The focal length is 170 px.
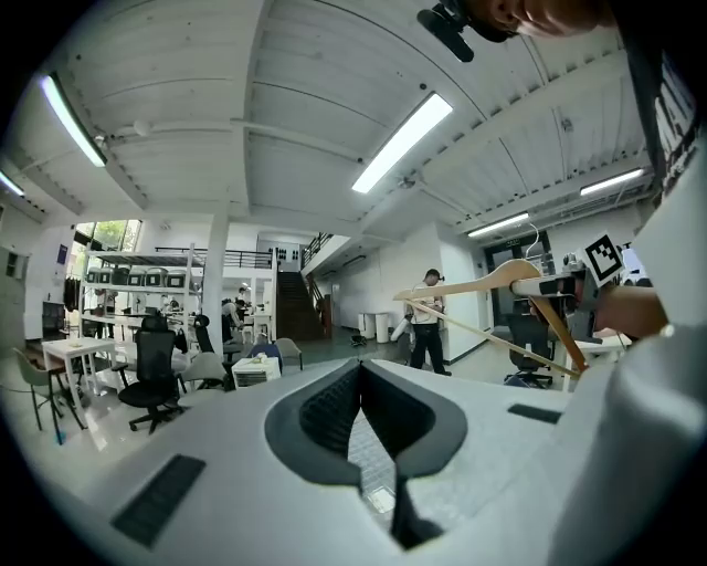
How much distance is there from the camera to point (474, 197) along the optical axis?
224.1 centimetres

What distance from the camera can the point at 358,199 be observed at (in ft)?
7.992

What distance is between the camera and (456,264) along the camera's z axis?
3.114 metres

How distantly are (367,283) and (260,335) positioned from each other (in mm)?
3167

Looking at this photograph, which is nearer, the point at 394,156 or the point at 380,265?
the point at 394,156

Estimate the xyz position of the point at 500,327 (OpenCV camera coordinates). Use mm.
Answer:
(4030, 1322, 3683)

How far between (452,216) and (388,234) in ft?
4.460

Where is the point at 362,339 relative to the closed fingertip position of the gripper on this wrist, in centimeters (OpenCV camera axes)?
(15.6, 133.9, 364.3)

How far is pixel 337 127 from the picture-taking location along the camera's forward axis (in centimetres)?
122.6

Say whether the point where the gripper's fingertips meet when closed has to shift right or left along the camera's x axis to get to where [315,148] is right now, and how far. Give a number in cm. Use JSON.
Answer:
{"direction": "left", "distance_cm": 43.1}

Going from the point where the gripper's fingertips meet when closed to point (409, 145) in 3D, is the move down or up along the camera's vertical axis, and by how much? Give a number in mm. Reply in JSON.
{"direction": "up", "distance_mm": 1121}

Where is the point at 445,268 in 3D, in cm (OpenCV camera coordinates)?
(167.1, -22.8, 288.1)

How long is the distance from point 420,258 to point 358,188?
7.093 ft

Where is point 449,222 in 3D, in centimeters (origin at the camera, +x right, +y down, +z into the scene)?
(195.7, -121.1, 314.0)

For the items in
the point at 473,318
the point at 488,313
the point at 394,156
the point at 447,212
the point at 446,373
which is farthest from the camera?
the point at 488,313

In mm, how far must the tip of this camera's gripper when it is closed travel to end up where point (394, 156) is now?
1581

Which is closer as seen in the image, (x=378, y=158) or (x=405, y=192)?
(x=378, y=158)

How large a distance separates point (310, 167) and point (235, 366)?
2280mm

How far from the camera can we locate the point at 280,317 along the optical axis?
4.240 meters

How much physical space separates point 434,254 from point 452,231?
0.877 meters

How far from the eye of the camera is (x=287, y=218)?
255.9cm

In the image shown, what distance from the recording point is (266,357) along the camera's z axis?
149.5 cm

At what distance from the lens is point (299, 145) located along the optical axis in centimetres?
138.6

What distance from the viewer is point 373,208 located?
2.673 m

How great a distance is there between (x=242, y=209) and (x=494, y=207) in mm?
4359

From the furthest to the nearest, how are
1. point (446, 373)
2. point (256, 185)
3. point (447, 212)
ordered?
point (447, 212) → point (446, 373) → point (256, 185)

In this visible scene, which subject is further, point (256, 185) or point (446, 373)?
point (446, 373)
